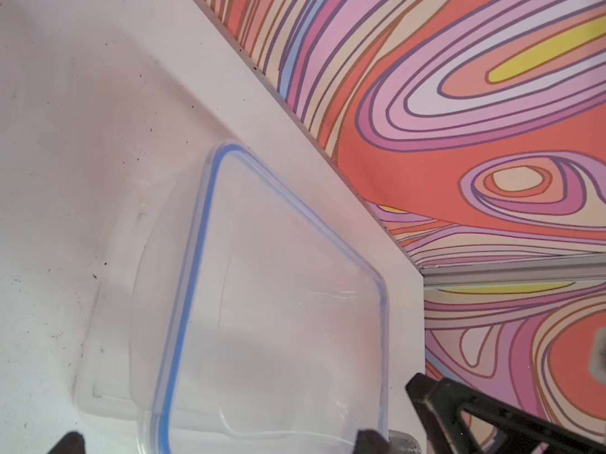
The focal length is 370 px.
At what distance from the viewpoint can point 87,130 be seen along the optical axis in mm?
204

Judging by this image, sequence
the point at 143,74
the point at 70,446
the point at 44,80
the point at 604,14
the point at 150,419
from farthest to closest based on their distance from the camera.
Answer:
the point at 604,14, the point at 143,74, the point at 44,80, the point at 150,419, the point at 70,446

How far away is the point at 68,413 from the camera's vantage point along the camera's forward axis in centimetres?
16.9

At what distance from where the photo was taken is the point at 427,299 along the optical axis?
0.859 meters

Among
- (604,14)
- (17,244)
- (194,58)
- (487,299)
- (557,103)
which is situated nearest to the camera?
(17,244)

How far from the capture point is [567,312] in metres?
0.742

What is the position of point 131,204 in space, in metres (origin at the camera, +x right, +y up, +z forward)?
(-0.112, 0.014, 0.224)

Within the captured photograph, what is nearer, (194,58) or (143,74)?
(143,74)

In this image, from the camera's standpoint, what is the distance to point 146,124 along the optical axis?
245 millimetres

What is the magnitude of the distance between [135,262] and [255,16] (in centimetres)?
26.7

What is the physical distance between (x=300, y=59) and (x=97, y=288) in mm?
319

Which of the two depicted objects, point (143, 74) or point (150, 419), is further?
point (143, 74)

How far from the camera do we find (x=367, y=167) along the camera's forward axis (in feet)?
1.887

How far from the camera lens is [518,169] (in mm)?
570

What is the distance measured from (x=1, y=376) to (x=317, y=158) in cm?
39.1

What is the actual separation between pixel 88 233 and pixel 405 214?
56.5 cm

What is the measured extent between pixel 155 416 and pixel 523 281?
803mm

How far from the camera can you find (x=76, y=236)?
0.188 m

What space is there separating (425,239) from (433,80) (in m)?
0.357

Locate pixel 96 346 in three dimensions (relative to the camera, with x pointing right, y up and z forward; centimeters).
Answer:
(-11.8, -6.4, 18.8)

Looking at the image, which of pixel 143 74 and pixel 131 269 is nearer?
pixel 131 269

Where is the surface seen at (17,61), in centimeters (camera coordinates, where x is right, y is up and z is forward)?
(-15.2, 8.4, 17.3)

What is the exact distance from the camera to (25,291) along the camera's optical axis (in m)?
0.159
